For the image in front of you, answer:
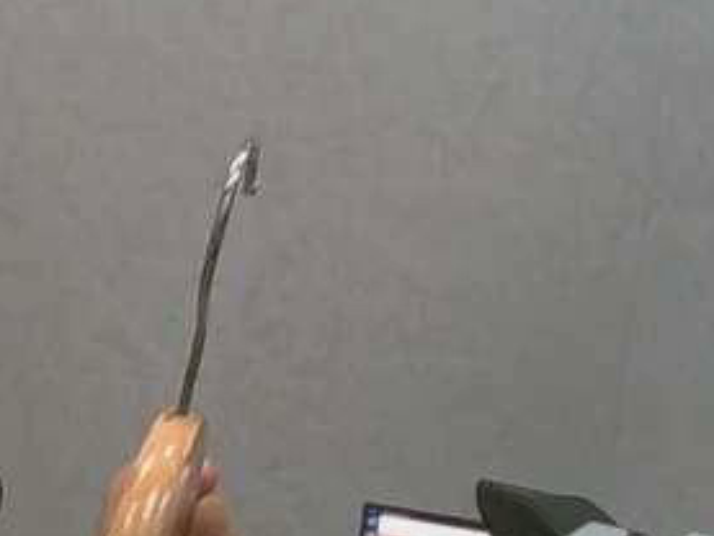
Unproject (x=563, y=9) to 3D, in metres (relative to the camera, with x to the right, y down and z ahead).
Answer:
(0.247, -0.318, 1.290)

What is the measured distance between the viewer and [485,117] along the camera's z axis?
1.276 metres

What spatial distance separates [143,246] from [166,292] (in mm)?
65

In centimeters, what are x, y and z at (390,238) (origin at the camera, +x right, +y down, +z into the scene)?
(3.7, -3.6, 126.1)

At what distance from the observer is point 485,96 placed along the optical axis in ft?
4.193

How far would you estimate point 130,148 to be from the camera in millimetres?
1251

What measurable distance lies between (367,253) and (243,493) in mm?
330

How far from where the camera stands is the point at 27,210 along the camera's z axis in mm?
1239

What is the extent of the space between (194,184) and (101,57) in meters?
0.204

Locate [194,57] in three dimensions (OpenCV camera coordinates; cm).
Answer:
(-20.6, -26.6, 126.3)

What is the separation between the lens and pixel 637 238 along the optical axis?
50.27 inches

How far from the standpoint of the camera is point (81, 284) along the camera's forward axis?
1237 millimetres

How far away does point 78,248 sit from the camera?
123.9 centimetres

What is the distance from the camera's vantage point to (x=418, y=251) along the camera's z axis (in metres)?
1.262

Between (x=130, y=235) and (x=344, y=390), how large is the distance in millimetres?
327

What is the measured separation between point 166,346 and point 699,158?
0.682 meters

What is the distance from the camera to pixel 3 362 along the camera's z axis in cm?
122.5

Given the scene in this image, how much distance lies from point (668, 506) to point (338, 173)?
0.554 meters
